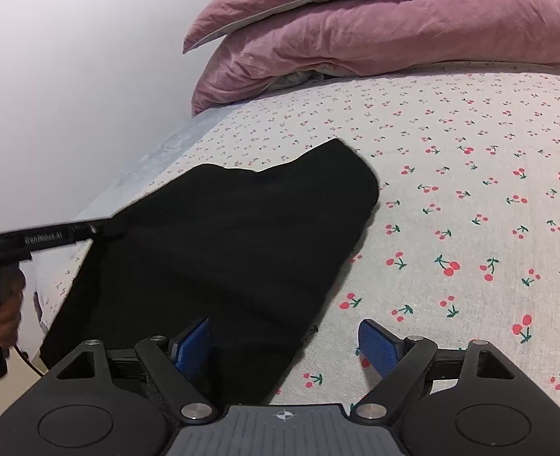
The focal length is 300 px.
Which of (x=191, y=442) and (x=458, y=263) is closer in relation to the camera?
(x=191, y=442)

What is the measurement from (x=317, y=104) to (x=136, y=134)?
1.095m

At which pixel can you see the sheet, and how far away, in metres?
(483,210), 0.180 metres

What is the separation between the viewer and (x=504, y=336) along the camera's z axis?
0.113 metres

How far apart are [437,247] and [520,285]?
0.063 metres

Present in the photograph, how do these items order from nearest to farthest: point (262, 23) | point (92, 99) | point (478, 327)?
point (478, 327), point (262, 23), point (92, 99)

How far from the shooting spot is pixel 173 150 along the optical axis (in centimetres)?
64.8

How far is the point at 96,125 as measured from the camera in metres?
1.109

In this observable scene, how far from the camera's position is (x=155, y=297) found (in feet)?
0.619

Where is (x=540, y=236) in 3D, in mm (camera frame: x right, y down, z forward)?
(170, 1, 140)

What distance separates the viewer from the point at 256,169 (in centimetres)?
38.1

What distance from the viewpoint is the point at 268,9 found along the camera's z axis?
584mm

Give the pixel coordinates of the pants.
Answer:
(223,250)

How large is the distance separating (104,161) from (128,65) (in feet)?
1.589

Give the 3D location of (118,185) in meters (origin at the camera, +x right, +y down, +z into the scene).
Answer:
(-0.380, -0.106, 0.626)

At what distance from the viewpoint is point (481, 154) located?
22.8cm

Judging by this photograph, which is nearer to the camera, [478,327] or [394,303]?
[478,327]

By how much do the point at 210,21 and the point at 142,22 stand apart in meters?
0.857

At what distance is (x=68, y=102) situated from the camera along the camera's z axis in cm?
98.3

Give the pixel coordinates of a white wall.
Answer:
(62,89)
